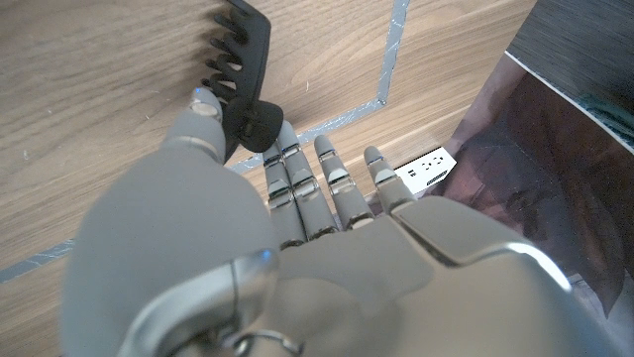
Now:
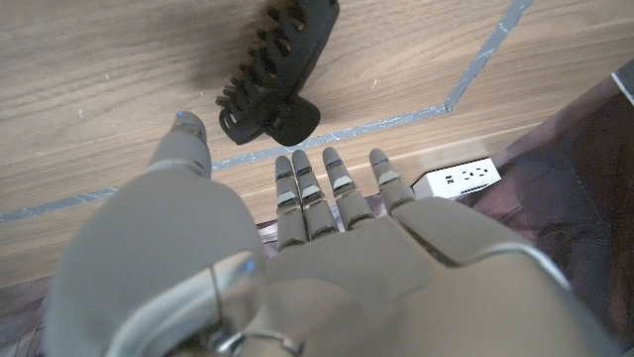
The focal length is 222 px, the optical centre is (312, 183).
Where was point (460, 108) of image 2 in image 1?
[393, 100]
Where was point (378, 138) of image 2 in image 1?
[331, 141]
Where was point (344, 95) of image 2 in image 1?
[284, 101]
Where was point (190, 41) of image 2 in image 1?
[127, 66]
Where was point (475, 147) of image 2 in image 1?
[424, 138]
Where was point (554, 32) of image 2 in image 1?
[439, 22]
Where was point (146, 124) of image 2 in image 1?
[96, 158]
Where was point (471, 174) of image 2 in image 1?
[429, 164]
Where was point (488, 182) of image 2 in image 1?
[447, 169]
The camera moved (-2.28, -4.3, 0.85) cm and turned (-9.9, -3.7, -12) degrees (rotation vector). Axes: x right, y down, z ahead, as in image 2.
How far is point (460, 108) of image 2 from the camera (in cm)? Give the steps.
Same point in image 1: (393, 100)
Lens distortion: small, but non-square pixels can throw off triangulation
Estimated depth ≈ 26.1 cm
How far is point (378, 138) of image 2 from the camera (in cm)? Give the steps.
Same point in image 1: (331, 141)
Lens distortion: small
Without the rotation = (331, 141) rotated by (9.9, 3.7, 12) degrees = (360, 106)
Parallax in y = 106 − 138 = -32 px
Pixels from centre = 106 − 183 = -77 px
Depth = (focal length × move down − pixels from centre × move ahead) / parallax = (222 × (-4.3) − (-77) × 0.85) / (-32) = (-954.6 − (-65.45)) / (-32) = -889.15 / (-32) = 27.8 cm
